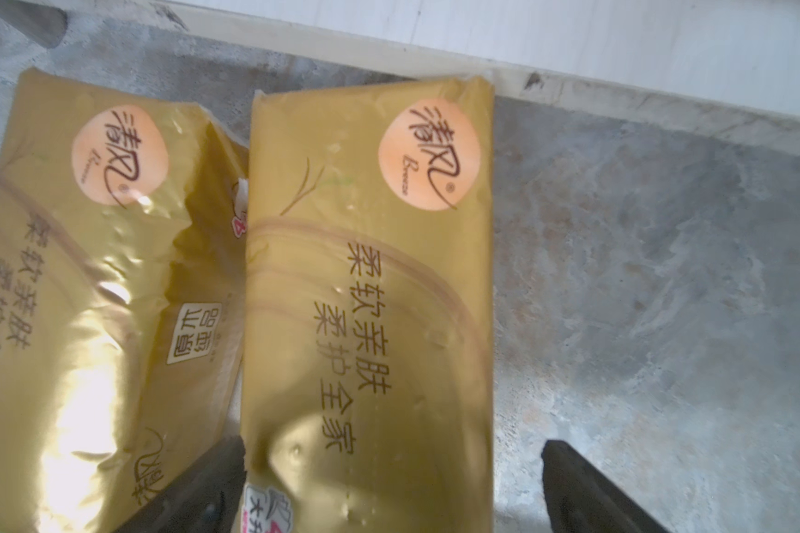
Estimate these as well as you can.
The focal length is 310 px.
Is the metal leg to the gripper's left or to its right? Confirmed: left.
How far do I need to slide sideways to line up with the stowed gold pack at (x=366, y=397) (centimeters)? Estimate: 0.8 centimeters to the left.
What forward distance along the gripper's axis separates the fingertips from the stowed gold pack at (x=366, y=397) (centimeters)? 0.8 centimeters from the fingertips.
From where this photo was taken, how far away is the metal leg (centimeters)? Roughly 19.7 centimeters.
